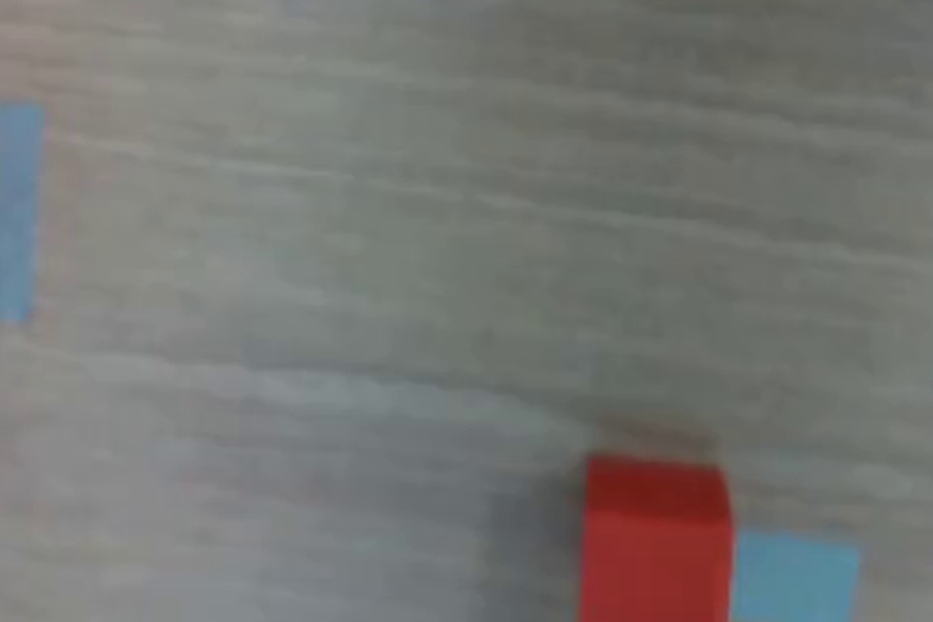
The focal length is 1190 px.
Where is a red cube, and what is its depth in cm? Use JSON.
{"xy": [656, 574], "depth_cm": 20.4}
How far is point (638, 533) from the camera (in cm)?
20.4
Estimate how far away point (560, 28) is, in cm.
21.7
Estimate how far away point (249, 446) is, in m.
0.240
